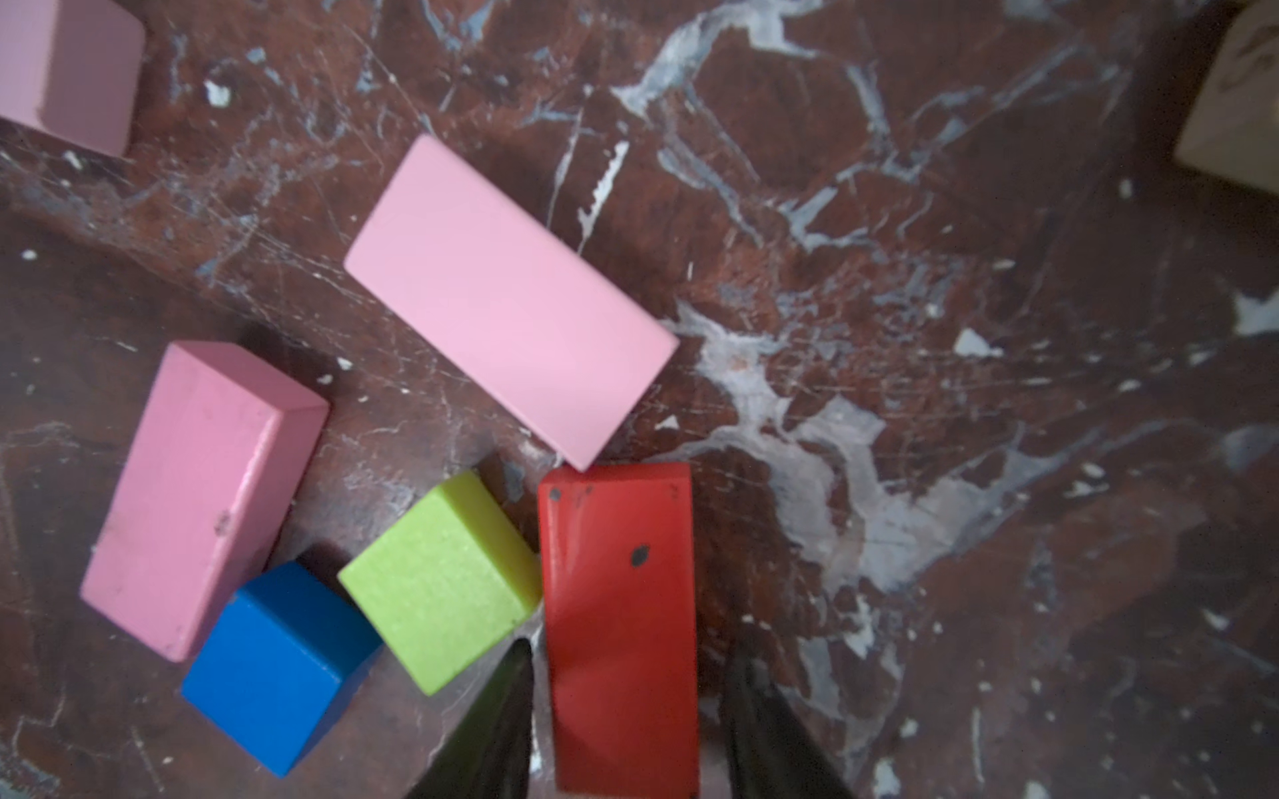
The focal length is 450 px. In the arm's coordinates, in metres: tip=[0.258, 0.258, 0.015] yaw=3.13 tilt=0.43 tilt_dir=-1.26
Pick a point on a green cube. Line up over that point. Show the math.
Green cube: pixel (440, 581)
Where the gripper would land: (618, 660)
Gap right in the picture ~ -0.034 m
Gap up in the picture ~ 0.018 m
Picture right, in the arm's axes = (cos(yaw), sin(yaw)) = (cos(3.13), sin(3.13)) = (-1.000, 0.012)
Picture up, in the arm's axes = (-sin(yaw), cos(yaw)) = (-0.012, -1.000)
Move = gap right * picture right + gap up * picture up = -0.034 * (-1.000, 0.012) + 0.018 * (-0.012, -1.000) = (0.034, -0.018) m
Target = tip + move = (0.258, 0.258) + (0.034, -0.018) = (0.292, 0.240) m
Length of the move = sqrt(0.034**2 + (-0.018)**2) = 0.038 m
Lined up before moving (within 0.02 m)? 0.038 >= 0.02, so no
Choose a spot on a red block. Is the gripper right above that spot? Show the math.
Red block: pixel (620, 623)
Where the gripper would land: (618, 660)
Gap right in the picture ~ 0.002 m
Gap up in the picture ~ 0.013 m
Picture right, in the arm's axes = (cos(yaw), sin(yaw)) = (cos(3.13), sin(3.13)) = (-1.000, 0.012)
Picture up, in the arm's axes = (-sin(yaw), cos(yaw)) = (-0.012, -1.000)
Move = gap right * picture right + gap up * picture up = 0.002 * (-1.000, 0.012) + 0.013 * (-0.012, -1.000) = (-0.002, -0.013) m
Target = tip + move = (0.258, 0.258) + (-0.002, -0.013) = (0.256, 0.245) m
Length of the move = sqrt((-0.002)**2 + (-0.013)**2) = 0.013 m
Lined up (within 0.02 m)? 0.013 < 0.02, so yes
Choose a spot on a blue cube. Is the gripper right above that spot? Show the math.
Blue cube: pixel (277, 664)
Where the gripper would land: (618, 660)
Gap right in the picture ~ -0.071 m
Gap up in the picture ~ -0.001 m
Picture right, in the arm's axes = (cos(yaw), sin(yaw)) = (cos(3.13), sin(3.13)) = (-1.000, 0.012)
Picture up, in the arm's axes = (-sin(yaw), cos(yaw)) = (-0.012, -1.000)
Move = gap right * picture right + gap up * picture up = -0.071 * (-1.000, 0.012) + (-0.001) * (-0.012, -1.000) = (0.071, 0.000) m
Target = tip + move = (0.258, 0.258) + (0.071, 0.000) = (0.329, 0.258) m
Length of the move = sqrt(0.071**2 + 0.000**2) = 0.071 m
Lined up (within 0.02 m)? 0.071 >= 0.02, so no
